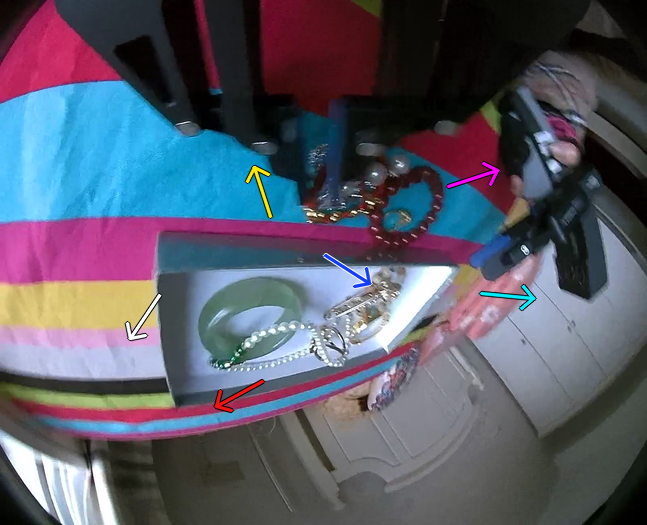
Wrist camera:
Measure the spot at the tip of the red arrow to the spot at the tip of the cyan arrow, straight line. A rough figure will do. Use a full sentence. The 3D distance between the spot at the tip of the red arrow and the spot at the tip of the cyan arrow comes to 241 centimeters.
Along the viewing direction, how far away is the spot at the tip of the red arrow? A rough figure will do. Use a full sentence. From the lens, the spot at the tip of the red arrow is about 28 centimeters away.
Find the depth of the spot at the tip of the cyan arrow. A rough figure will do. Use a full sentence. The estimated depth of the spot at the tip of the cyan arrow from the camera is 159 centimeters.
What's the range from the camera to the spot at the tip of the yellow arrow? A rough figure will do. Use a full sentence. The depth at the spot at the tip of the yellow arrow is 12 centimeters.
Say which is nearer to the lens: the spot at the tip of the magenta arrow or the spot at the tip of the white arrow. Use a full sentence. Measured from the camera, the closer of the spot at the tip of the magenta arrow and the spot at the tip of the white arrow is the spot at the tip of the white arrow.
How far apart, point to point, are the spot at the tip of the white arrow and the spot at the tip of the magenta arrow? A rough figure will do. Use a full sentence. Between the spot at the tip of the white arrow and the spot at the tip of the magenta arrow, the distance is 41 centimeters.
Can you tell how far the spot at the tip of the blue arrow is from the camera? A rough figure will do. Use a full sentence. From where the picture was taken, the spot at the tip of the blue arrow is about 23 centimeters away.
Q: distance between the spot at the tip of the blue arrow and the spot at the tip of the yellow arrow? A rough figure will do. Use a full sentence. The real-world distance between the spot at the tip of the blue arrow and the spot at the tip of the yellow arrow is approximately 16 centimeters.
